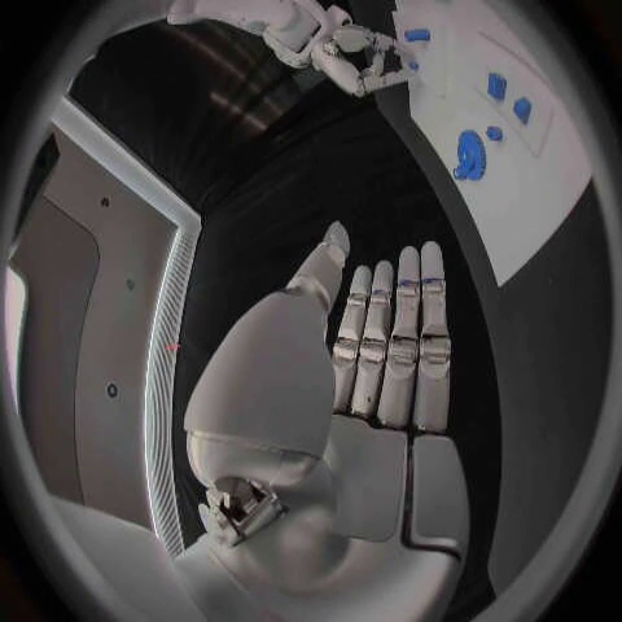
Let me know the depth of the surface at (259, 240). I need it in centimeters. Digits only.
95.7
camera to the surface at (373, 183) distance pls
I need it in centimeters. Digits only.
67.1
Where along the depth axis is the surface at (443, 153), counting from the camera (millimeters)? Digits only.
227
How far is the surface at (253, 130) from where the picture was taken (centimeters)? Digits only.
92.6
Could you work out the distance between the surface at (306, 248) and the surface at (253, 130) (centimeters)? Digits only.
87.6
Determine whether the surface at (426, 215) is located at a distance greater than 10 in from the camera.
yep
